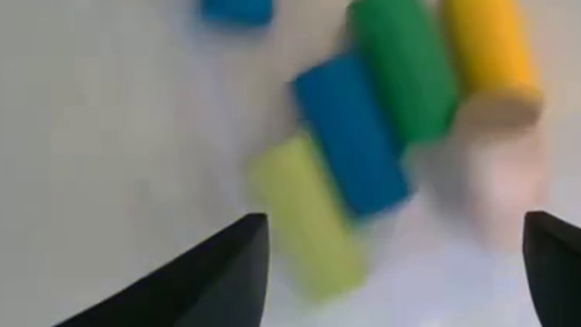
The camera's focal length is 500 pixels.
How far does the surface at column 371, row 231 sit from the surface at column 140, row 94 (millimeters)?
They're about 115 mm apart.
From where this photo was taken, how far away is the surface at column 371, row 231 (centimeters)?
About 22.0 cm from the camera.
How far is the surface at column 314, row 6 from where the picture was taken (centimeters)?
22.0 cm or so.
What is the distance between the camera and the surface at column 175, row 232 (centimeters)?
21.7 cm or so.
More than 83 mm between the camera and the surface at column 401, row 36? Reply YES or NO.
YES
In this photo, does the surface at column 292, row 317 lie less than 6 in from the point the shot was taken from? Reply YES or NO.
NO
